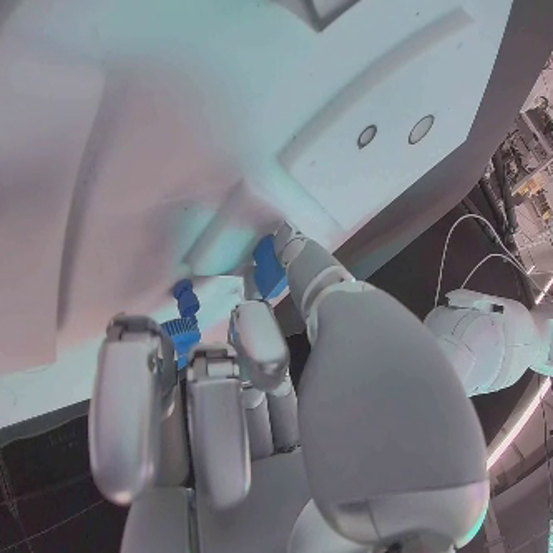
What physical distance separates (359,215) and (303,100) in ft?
0.398

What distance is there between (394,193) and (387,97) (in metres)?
0.127

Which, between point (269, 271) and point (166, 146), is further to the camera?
point (269, 271)

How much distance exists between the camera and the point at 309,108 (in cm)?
8.6

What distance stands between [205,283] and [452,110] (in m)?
0.201

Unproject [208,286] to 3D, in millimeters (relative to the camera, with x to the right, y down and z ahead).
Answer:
(-49, 5, 158)

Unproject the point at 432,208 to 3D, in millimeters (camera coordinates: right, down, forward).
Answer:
(287, -114, 350)

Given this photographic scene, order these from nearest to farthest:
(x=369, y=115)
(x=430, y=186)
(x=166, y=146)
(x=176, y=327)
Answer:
(x=166, y=146) → (x=369, y=115) → (x=176, y=327) → (x=430, y=186)

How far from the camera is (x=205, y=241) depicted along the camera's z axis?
11.4 cm

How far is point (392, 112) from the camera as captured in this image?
9.6 centimetres

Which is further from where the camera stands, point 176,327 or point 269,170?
point 176,327

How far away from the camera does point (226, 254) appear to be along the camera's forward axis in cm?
12.8

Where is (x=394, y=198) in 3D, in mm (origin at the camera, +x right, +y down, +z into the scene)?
(118, -68, 206)

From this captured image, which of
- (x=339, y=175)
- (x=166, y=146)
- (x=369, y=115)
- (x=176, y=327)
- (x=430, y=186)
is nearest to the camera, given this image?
(x=166, y=146)

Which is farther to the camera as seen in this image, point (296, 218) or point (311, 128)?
point (296, 218)

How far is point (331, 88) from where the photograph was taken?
82 millimetres

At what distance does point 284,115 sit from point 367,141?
0.170ft

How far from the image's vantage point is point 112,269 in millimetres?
90

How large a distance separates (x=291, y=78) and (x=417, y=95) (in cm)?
7.3

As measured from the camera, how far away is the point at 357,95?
0.273 feet

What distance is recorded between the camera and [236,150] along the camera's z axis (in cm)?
8.6

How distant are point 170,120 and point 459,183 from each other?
448 mm

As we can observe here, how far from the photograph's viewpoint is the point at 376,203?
188 millimetres
